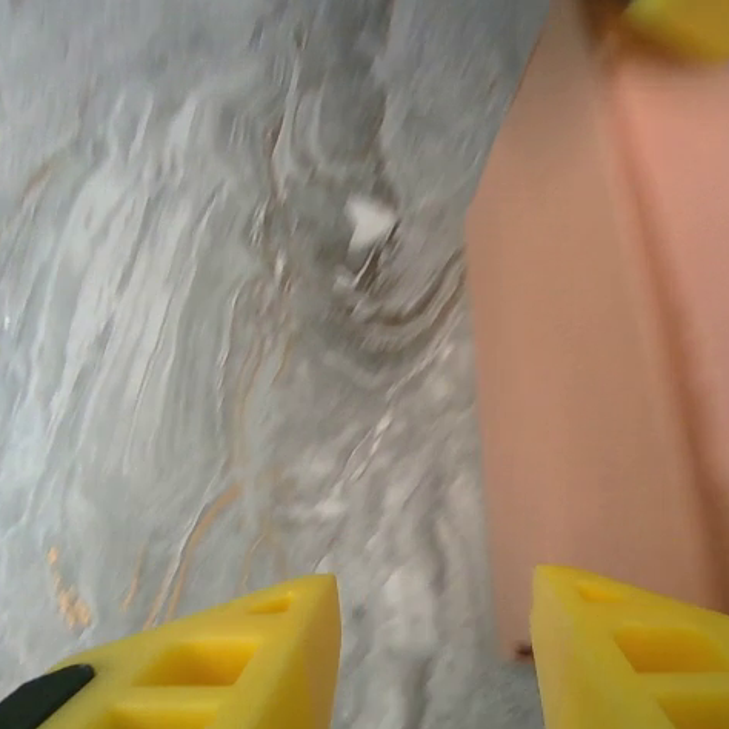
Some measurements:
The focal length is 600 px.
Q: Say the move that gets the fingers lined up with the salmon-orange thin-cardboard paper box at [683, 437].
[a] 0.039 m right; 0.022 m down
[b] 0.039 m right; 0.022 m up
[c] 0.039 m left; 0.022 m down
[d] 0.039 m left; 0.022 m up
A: b
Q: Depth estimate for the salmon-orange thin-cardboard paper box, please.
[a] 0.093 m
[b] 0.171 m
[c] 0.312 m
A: a
